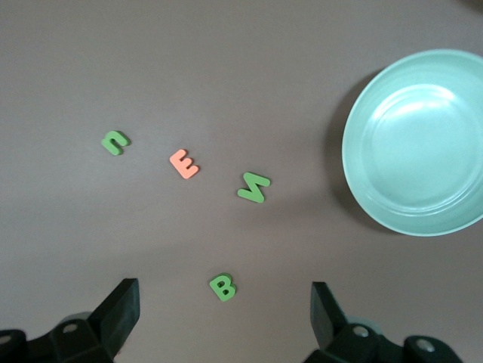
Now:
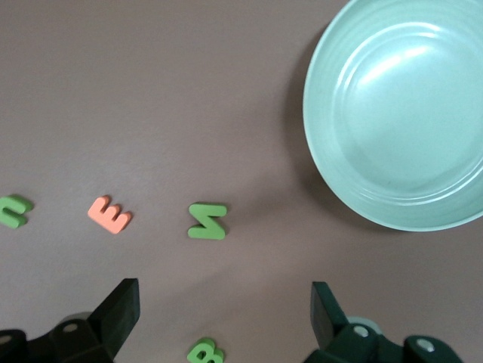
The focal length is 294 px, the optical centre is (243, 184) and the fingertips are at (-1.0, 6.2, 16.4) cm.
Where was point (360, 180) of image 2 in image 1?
[370, 188]
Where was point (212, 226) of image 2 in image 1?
[256, 191]
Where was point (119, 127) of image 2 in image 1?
[208, 103]
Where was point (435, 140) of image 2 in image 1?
[431, 172]
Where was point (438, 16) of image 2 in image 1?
[454, 85]
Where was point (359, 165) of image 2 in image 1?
[372, 177]
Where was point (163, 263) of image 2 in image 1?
[212, 209]
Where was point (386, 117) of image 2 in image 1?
[400, 147]
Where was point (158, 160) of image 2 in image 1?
[229, 134]
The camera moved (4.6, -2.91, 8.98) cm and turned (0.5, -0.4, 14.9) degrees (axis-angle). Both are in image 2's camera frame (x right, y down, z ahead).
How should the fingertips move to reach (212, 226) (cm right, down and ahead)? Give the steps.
In image 1: (256, 191)
Lens distortion: small
Without the rotation = (256, 191) rotated by (-0.5, 0.4, -14.9) degrees = (260, 190)
Parallax in x = 260 - 212 = 48 px
Pixels from centre = 260 - 243 = 17 px
Depth = (focal length × move right - pixels from centre × move ahead) / parallax = (294 × 4.6 - 17 × 8.98) / 48 = (1352.4 - 152.66) / 48 = 1199.74 / 48 = 25.0 cm
Right of the camera = (x - centre x) × depth / focal length = (212 - 243) × 25.0 / 294 = -2.6 cm
Down from the camera = (y - centre y) × depth / focal length = (226 - 184) × 25.0 / 294 = 3.6 cm
From the fingertips = (right, down, depth) - fingertips = (-2.6, 3.6, 25.0) - (-1.0, 6.2, 16.4) = (-1.6, -2.6, 8.6) cm
Between the fingers? no
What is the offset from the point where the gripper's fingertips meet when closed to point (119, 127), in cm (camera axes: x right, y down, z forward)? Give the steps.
In image 1: (208, 103)
Lens distortion: small
Without the rotation = (208, 103) rotated by (-0.5, 0.4, -14.9) degrees = (191, 117)
Parallax in x = 191 - 119 = 72 px
Pixels from centre = 191 - 243 = -52 px
Depth = (focal length × move right - pixels from centre × move ahead) / parallax = (294 × 4.6 - (-52) × 8.98) / 72 = (1352.4 - (-466.96)) / 72 = 1819.36 / 72 = 25.3 cm
Right of the camera ≈ -10.8 cm
Down from the camera ≈ -5.0 cm
From the fingertips = (right, down, depth) - fingertips = (-10.8, -5.0, 25.3) - (-1.0, 6.2, 16.4) = (-9.8, -11.2, 8.9) cm
Between the fingers? no
